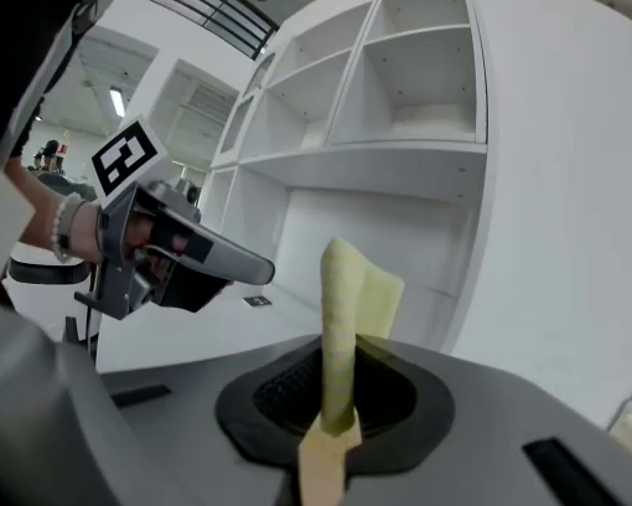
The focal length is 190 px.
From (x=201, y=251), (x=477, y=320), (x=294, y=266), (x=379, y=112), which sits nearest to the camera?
(x=201, y=251)

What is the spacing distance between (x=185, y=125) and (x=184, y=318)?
14.058 feet

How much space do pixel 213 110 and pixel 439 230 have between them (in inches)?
139.91

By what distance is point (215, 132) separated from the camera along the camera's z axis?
3152mm

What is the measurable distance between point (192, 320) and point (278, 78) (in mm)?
917

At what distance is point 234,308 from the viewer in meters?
0.67

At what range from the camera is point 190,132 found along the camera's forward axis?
10.648ft

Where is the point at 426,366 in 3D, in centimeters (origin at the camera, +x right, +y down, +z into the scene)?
(4.4, 4.7, 6.1)

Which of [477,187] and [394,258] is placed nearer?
[477,187]

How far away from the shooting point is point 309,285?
69.2 centimetres

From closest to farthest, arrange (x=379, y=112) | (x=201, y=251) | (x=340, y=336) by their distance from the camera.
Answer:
(x=340, y=336), (x=201, y=251), (x=379, y=112)

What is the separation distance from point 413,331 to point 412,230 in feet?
0.91

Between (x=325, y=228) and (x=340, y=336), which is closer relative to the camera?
(x=340, y=336)

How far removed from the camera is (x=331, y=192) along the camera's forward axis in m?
0.66

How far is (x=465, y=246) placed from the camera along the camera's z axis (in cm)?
36.9

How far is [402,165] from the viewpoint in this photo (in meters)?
0.30

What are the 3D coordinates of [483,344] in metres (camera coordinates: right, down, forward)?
(0.402, 0.232, 0.324)

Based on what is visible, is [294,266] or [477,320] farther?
[294,266]

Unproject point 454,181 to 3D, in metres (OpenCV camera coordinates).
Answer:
(0.254, -0.133, 0.276)

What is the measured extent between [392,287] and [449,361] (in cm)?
5.8

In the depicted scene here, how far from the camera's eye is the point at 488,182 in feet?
0.53

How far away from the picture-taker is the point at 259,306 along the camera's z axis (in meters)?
0.72
